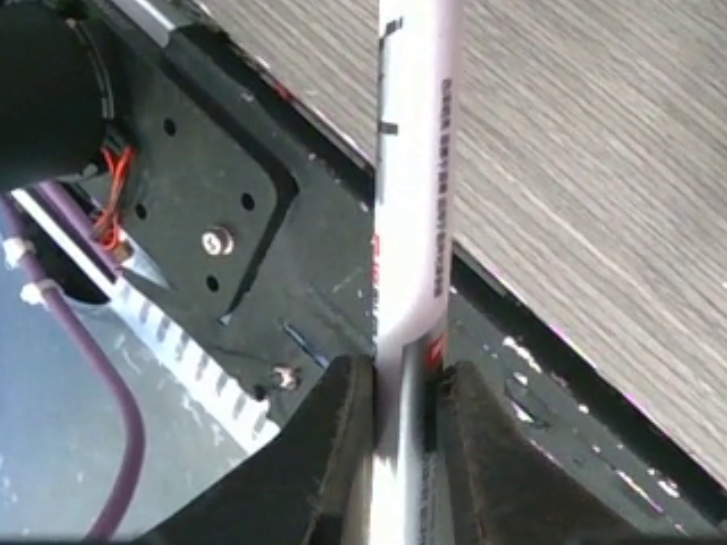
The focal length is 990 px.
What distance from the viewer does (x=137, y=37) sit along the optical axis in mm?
341

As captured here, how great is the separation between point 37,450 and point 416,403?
0.390 m

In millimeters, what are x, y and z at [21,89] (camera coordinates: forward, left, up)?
(318, 108, 58)

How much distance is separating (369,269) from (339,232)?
1.5 centimetres

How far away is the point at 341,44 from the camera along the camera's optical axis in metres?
0.294

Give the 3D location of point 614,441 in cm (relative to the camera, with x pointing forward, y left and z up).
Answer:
(27.9, -7.3, -4.9)

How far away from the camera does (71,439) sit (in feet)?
1.528

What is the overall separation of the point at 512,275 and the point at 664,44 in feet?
0.267

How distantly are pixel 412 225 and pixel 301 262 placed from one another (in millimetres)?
207

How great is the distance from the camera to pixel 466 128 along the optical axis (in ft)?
0.906

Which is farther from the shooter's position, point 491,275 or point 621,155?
point 491,275

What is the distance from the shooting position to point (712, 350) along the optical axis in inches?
9.87

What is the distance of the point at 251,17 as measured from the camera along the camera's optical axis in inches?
12.32

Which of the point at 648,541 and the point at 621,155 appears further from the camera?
the point at 621,155

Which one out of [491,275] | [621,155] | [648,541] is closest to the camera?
[648,541]

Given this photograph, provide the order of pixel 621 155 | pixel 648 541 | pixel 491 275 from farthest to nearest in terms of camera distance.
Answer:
pixel 491 275
pixel 621 155
pixel 648 541

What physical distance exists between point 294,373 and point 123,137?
103mm

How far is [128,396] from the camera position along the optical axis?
0.381m

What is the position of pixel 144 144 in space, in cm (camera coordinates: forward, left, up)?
(35.0, 7.6, 4.5)

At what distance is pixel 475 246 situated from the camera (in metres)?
0.287

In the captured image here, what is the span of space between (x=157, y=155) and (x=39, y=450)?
20.7 centimetres

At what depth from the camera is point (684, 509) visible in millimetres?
272
